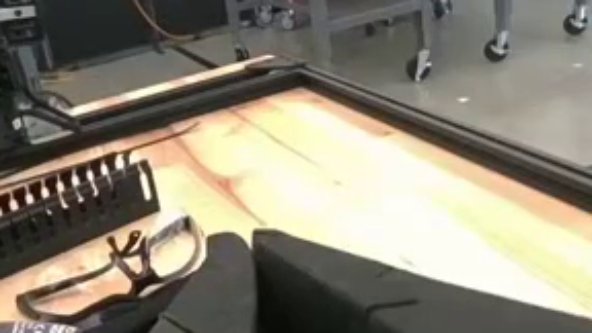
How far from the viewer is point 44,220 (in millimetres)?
500

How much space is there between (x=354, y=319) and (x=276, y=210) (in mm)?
466

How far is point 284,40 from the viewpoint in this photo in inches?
167.84

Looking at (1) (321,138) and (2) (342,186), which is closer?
(2) (342,186)

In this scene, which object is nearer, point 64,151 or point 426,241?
point 426,241

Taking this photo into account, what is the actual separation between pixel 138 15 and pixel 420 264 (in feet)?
14.529

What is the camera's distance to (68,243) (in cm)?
51.3

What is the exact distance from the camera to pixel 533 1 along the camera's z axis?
14.400ft

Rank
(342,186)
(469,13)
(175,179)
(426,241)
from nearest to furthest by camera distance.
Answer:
(426,241) < (342,186) < (175,179) < (469,13)

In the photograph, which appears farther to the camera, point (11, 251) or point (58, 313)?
point (11, 251)

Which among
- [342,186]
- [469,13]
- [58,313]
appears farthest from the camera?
[469,13]

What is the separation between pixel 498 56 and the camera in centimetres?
355.3

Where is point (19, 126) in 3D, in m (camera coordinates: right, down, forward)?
(-0.311, -0.045, 0.709)

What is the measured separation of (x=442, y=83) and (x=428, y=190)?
9.493 feet

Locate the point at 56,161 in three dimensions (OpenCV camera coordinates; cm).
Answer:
(-26.6, -0.5, 70.6)

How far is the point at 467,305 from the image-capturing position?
0.234ft

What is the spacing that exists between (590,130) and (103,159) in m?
2.445

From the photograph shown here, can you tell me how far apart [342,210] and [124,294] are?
0.588 feet

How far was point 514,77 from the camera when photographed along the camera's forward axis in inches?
128.53

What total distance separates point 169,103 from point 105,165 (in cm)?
24.5

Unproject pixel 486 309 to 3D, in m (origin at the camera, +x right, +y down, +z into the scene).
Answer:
(0.019, 0.014, 0.071)

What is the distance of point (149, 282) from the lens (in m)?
0.449

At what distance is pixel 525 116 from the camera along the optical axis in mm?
2849
